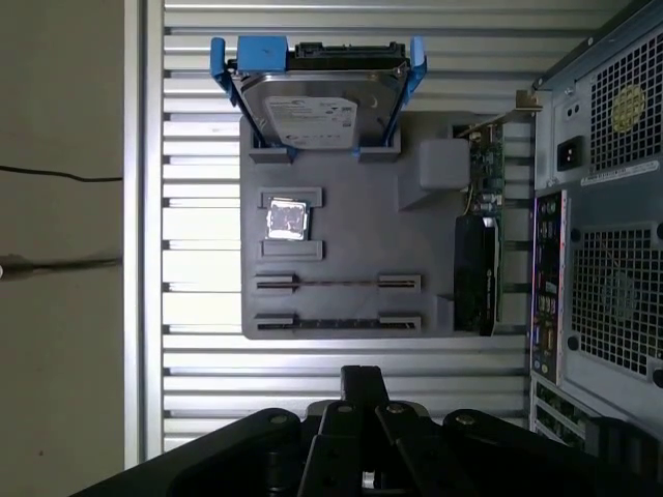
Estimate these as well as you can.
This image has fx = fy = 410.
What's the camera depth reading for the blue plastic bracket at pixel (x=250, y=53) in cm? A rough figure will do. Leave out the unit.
22
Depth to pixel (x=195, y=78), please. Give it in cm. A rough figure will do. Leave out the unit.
38
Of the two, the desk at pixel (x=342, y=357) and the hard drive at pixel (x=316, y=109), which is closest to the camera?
hard drive
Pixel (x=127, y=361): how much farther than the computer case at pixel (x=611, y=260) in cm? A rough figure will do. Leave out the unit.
11
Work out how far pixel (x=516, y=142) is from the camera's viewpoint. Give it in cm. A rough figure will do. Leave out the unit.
38
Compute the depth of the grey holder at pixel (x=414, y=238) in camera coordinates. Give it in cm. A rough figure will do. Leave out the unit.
37
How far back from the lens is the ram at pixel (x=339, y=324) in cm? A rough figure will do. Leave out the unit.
37
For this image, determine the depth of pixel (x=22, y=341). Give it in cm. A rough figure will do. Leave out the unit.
119
